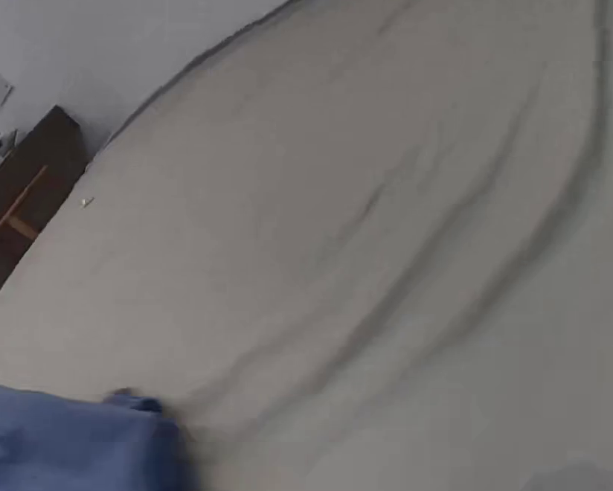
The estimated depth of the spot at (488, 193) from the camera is 10.1 inches.
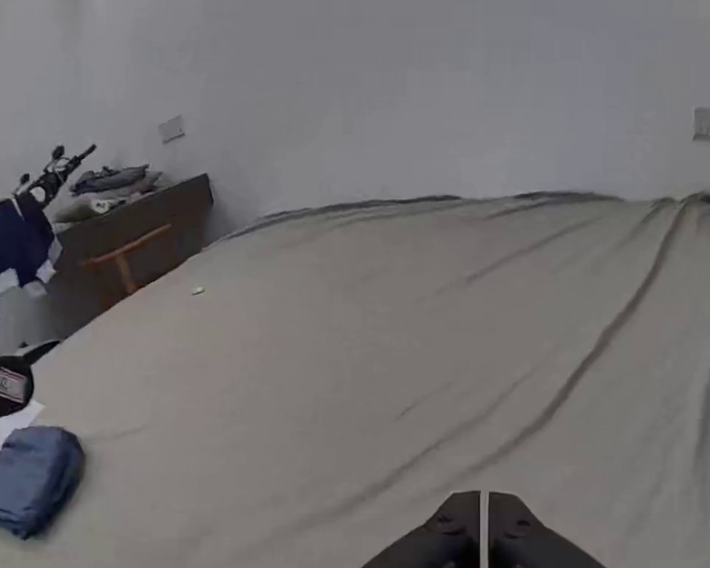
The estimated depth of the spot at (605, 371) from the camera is 16.9 inches.
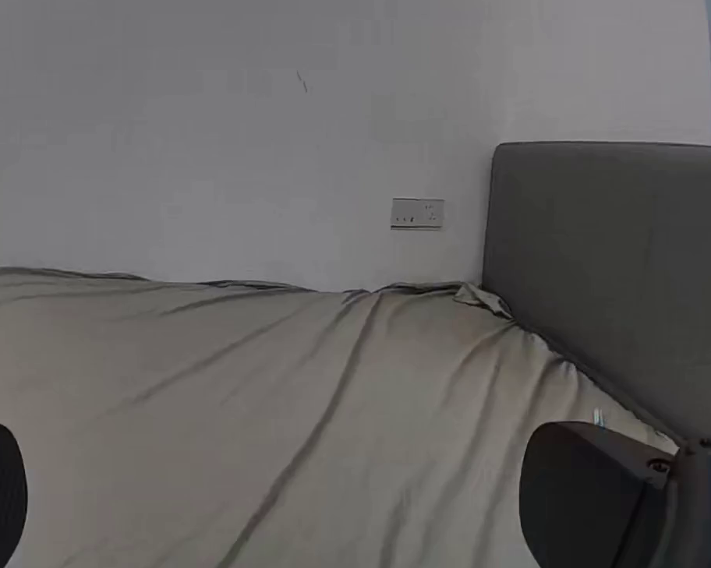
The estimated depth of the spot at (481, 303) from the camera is 54.0 inches.
